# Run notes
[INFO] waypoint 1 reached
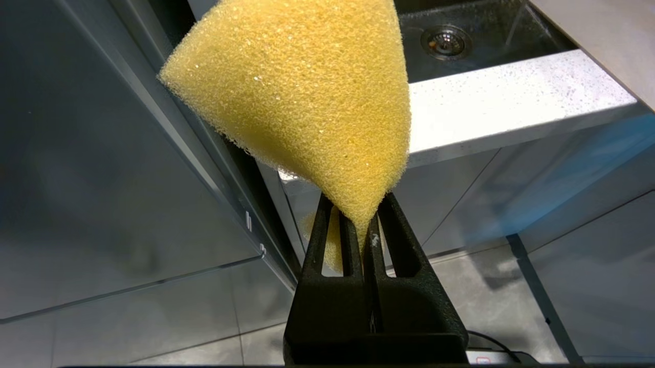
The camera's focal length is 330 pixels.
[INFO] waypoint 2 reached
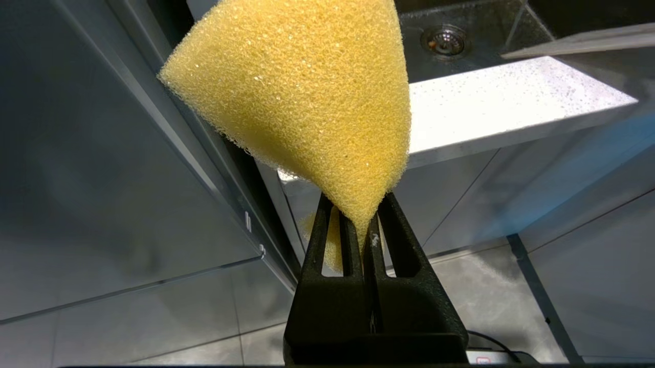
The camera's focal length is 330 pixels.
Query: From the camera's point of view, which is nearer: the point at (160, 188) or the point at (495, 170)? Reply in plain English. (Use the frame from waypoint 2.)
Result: Between the point at (160, 188) and the point at (495, 170), the one that comes first in depth is the point at (160, 188).
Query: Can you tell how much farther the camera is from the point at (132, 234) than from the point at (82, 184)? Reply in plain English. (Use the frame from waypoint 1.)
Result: Along the optical axis, the point at (132, 234) is offset behind the point at (82, 184) by 88mm.
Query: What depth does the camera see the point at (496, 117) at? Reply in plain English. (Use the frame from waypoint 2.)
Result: The distance between the camera and the point at (496, 117) comes out to 406mm.
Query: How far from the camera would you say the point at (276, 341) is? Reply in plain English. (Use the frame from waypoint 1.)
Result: The point at (276, 341) is at a depth of 1074mm.
